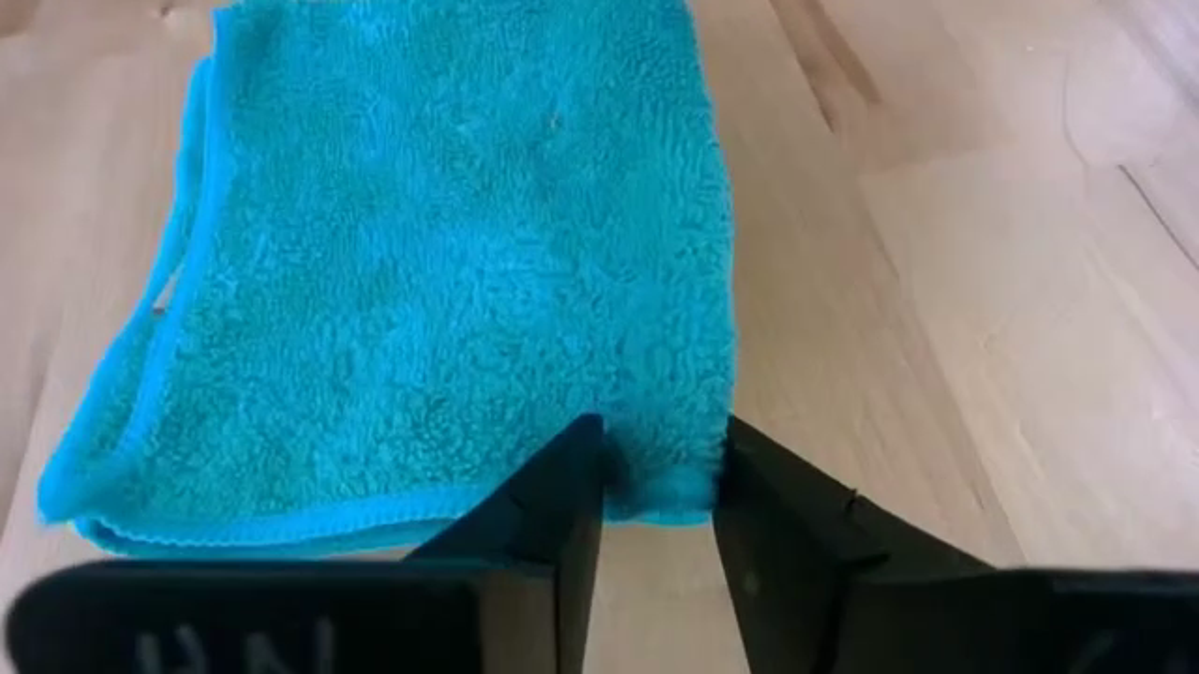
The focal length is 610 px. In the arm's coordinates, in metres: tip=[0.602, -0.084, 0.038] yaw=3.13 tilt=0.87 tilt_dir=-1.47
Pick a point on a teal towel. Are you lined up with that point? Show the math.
Teal towel: pixel (446, 253)
Going straight down, the gripper lands at: (660, 447)
Gap right in the image ≈ -0.048 m
Gap up in the image ≈ 0.050 m
Image right, in the arm's axes = (cos(yaw), sin(yaw)) = (cos(3.13), sin(3.13)) = (-1.000, 0.012)
Image up, in the arm's axes = (-sin(yaw), cos(yaw)) = (-0.012, -1.000)
Move = gap right × image right + gap up × image up = -0.048 × (-1.000, 0.012) + 0.050 × (-0.012, -1.000) = (0.047, -0.051) m
Target = tip + move = (0.602, -0.084) + (0.047, -0.051) = (0.649, -0.135) m
Distance to move = √(0.047² + (-0.051)²) = 0.069 m
Lined up (within 0.02 m)? 0.069 ≥ 0.02, so no
